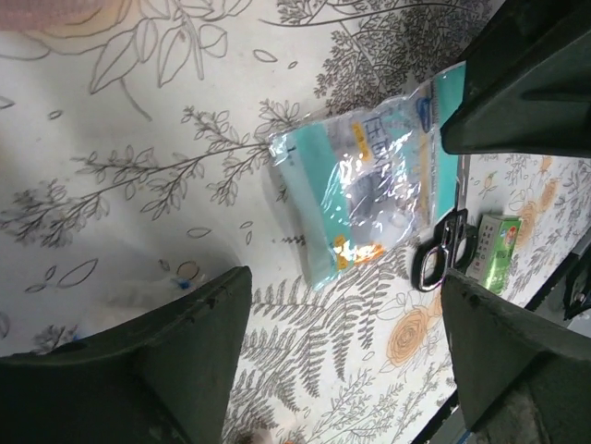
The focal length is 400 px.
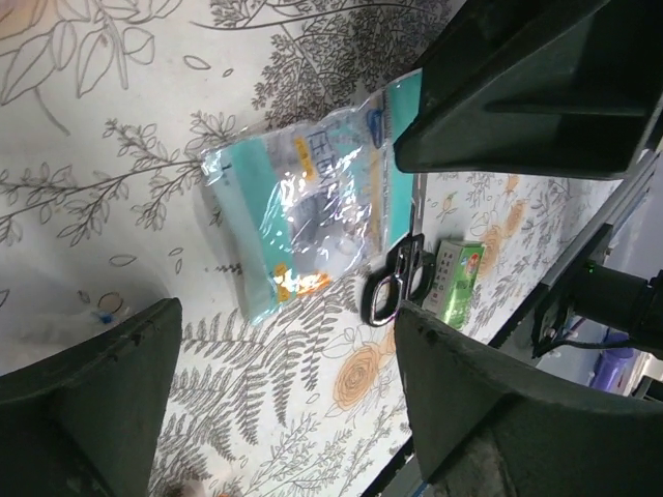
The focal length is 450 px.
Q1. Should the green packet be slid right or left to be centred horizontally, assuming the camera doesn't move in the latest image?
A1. Left.

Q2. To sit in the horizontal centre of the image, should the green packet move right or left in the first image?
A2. Left.

